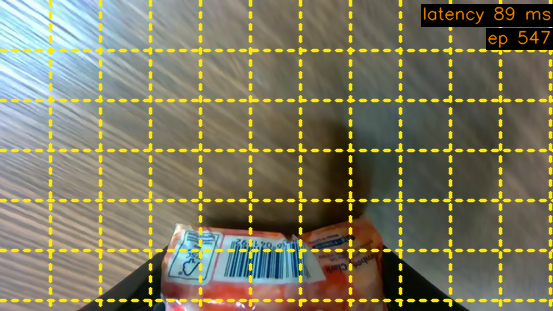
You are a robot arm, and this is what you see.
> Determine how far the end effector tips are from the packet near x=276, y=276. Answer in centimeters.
2.5
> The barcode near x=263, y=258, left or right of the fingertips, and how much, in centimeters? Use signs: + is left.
0.3
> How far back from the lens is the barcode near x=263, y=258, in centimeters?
7.4
